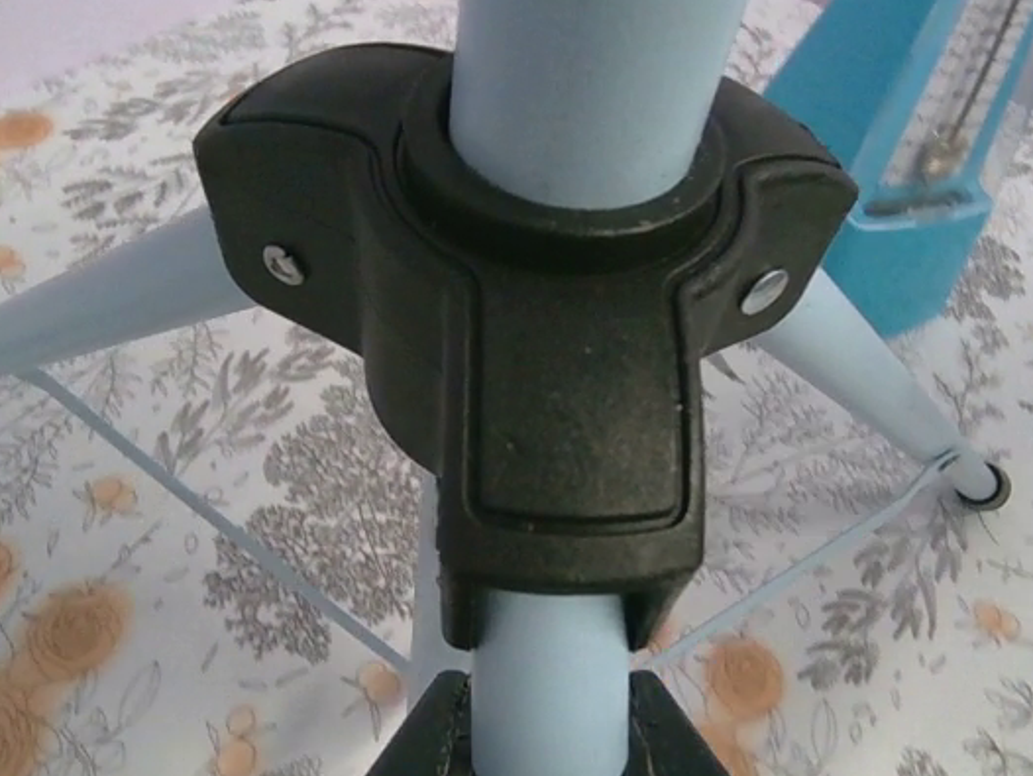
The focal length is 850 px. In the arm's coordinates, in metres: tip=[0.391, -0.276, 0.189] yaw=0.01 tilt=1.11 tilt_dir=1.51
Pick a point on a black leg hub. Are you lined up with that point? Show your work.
Black leg hub: pixel (531, 319)
Going straight down, the gripper lands at: (548, 717)
Error right in the image ~ -0.008 m
Error up in the image ~ 0.015 m
Image right, in the arm's axes = (cos(yaw), sin(yaw)) = (cos(0.01), sin(0.01)) = (1.000, 0.010)
Image up, in the arm's axes = (-sin(yaw), cos(yaw)) = (-0.010, 1.000)
Move = error right * image right + error up * image up = -0.008 * (1.000, 0.010) + 0.015 * (-0.010, 1.000) = (-0.008, 0.015) m
Goal = tip + move = (0.391, -0.276) + (-0.008, 0.015) = (0.383, -0.261) m
Distance to move = sqrt((-0.008)**2 + 0.015**2) = 0.017 m
Lined up (within 0.02 m)? 0.017 < 0.02, so yes
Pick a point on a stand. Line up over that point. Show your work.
Stand: pixel (531, 211)
Going straight down, the gripper lands at: (548, 717)
Error right in the image ~ -0.009 m
Error up in the image ~ 0.022 m
Image right, in the arm's axes = (cos(yaw), sin(yaw)) = (cos(0.01), sin(0.01)) = (1.000, 0.010)
Image up, in the arm's axes = (-sin(yaw), cos(yaw)) = (-0.010, 1.000)
Move = error right * image right + error up * image up = -0.009 * (1.000, 0.010) + 0.022 * (-0.010, 1.000) = (-0.009, 0.022) m
Goal = tip + move = (0.391, -0.276) + (-0.009, 0.022) = (0.382, -0.254) m
Distance to move = sqrt((-0.009)**2 + 0.022**2) = 0.024 m
Lined up before the move (within 0.02 m)? 0.024 >= 0.02, so no
